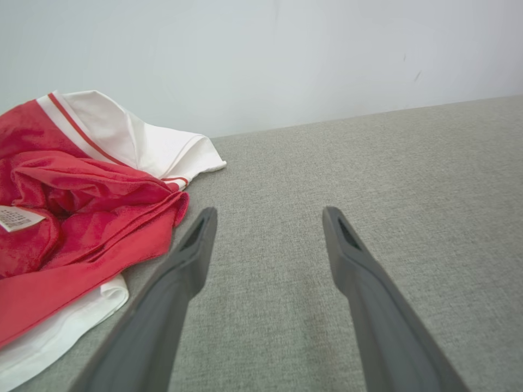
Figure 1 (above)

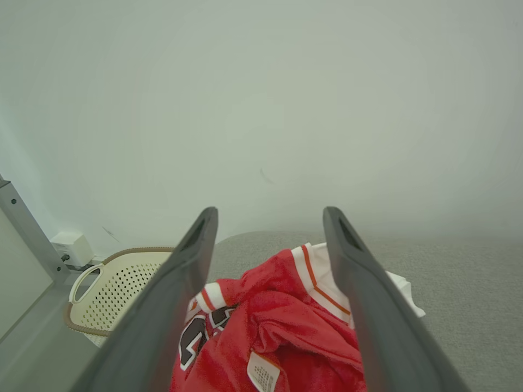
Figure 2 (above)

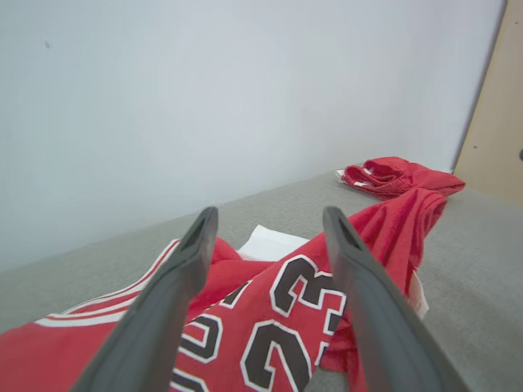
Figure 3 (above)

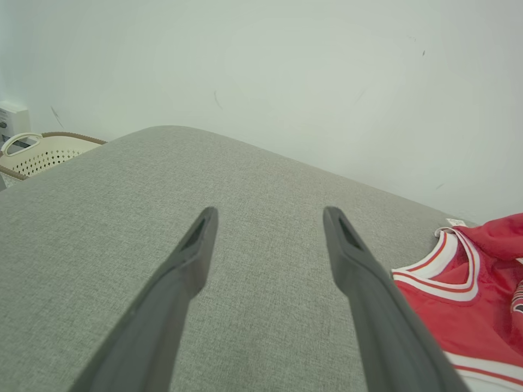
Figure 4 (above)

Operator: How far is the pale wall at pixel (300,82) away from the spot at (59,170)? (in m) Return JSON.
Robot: {"answer_m": 0.451}
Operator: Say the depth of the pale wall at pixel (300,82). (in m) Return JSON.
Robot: {"answer_m": 0.549}
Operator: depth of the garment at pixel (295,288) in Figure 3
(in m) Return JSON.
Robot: {"answer_m": 0.181}
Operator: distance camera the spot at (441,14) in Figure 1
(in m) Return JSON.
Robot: {"answer_m": 0.418}
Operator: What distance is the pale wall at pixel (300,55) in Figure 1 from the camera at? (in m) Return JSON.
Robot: {"answer_m": 0.440}
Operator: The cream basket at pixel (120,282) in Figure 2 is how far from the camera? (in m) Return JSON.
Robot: {"answer_m": 0.676}
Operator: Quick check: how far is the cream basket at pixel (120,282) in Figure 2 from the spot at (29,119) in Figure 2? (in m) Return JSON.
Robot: {"answer_m": 0.428}
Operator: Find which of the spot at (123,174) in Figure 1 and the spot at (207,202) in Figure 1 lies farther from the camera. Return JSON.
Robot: {"answer": "spot at (207,202) in Figure 1"}
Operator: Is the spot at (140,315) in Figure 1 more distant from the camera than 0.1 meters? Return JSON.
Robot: {"answer": false}
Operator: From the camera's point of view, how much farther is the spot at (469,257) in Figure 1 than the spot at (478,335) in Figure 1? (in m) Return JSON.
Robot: {"answer_m": 0.028}
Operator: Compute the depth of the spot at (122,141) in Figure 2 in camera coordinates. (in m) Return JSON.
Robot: {"answer_m": 0.526}
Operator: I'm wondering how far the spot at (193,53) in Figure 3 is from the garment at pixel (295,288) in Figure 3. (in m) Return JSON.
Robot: {"answer_m": 0.438}
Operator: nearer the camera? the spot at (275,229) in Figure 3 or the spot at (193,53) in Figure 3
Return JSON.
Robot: {"answer": "spot at (275,229) in Figure 3"}
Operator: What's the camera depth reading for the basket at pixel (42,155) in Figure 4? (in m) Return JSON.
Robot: {"answer_m": 0.681}
